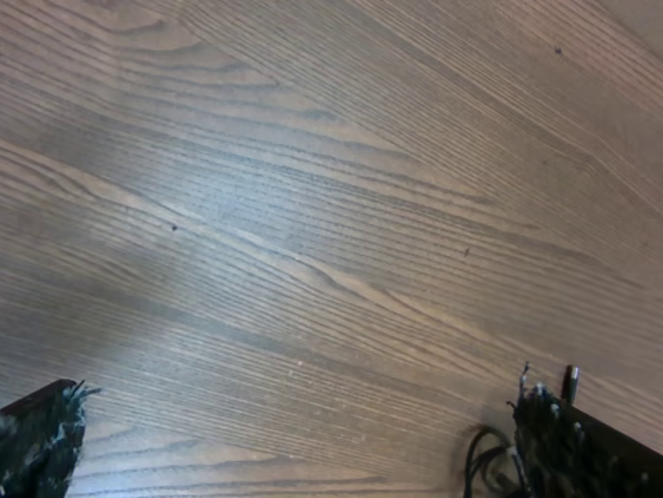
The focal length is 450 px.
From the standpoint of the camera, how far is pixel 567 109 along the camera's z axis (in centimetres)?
48.8

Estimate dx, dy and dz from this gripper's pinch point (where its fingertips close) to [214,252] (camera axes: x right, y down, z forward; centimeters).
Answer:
(-8.3, -3.1, 24.4)

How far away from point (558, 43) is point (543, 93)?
0.185 ft

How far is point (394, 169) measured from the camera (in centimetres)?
40.2

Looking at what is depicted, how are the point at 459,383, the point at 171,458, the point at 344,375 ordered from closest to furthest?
the point at 171,458 < the point at 344,375 < the point at 459,383

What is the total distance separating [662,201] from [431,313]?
14.15 inches

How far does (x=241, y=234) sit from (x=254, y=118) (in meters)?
0.091

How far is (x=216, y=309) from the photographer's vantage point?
13.48 inches

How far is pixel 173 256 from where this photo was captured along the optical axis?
32.6 cm

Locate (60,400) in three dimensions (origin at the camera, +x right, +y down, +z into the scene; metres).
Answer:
(-0.052, 0.029, 0.083)

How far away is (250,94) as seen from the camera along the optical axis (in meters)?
0.344

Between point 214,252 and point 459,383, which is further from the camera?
point 459,383

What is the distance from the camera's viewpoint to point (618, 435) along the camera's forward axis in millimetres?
75

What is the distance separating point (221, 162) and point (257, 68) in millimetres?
79

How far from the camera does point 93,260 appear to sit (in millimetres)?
304

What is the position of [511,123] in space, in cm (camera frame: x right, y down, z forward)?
(17.9, -12.5, 45.7)

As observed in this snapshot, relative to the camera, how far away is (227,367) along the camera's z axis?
13.74 inches

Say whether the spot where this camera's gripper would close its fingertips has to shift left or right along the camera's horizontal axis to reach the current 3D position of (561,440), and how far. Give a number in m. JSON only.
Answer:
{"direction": "right", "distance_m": 0.048}

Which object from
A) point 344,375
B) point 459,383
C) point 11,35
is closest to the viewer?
point 11,35

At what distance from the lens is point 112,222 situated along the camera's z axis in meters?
0.308

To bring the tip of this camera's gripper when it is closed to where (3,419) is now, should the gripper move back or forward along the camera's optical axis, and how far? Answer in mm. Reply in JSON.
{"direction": "back", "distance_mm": 26}

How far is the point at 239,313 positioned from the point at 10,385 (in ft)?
0.530

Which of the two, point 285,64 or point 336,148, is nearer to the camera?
point 285,64

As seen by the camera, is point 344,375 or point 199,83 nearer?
point 199,83

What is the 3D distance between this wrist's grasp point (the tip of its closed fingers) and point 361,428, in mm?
337

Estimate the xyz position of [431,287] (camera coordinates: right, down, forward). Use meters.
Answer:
(0.093, 0.036, 0.427)

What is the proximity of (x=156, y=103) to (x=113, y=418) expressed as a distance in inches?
9.06
